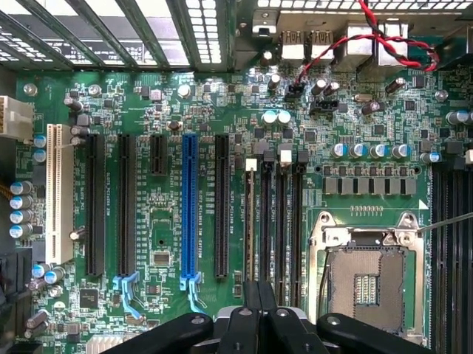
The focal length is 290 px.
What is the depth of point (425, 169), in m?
0.193
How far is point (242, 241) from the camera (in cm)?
19.2
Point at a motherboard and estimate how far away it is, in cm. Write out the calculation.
Pixel: (181, 187)
Edges: (16, 214), (432, 204)
Size in the image = √((432 − 16)² + (214 − 204)²) = 416 px
True size ≈ 27.0 cm
Depth = focal length × true size / size in the image = 290 × 27.0 / 416 = 18.8 cm
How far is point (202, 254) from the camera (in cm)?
19.1
